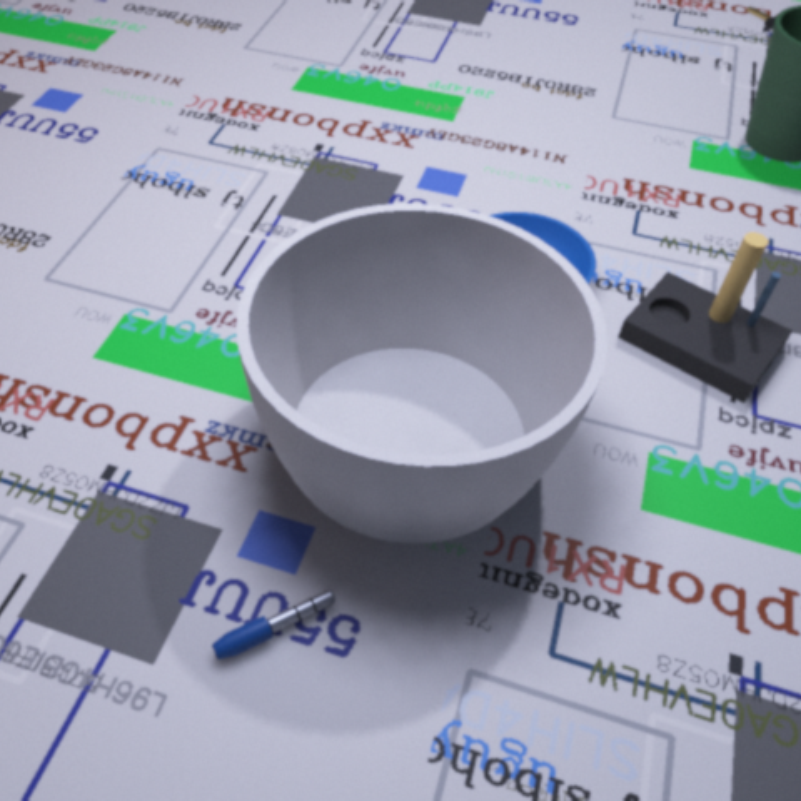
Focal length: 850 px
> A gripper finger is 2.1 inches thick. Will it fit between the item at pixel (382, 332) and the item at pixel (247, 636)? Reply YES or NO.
NO
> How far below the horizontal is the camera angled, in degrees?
50 deg
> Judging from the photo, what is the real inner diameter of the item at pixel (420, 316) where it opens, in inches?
5.7 inches
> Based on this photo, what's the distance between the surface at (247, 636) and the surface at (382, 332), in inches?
7.1 inches
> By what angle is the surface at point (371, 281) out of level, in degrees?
79 deg
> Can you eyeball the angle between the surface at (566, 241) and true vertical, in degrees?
36 deg
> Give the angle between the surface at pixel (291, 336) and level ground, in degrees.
77 deg
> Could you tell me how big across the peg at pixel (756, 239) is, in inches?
0.5 inches
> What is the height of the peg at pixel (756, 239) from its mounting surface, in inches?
2.1 inches
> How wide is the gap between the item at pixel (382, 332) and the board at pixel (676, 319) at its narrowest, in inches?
2.7 inches
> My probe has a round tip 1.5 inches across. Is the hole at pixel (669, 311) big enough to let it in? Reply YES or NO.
NO
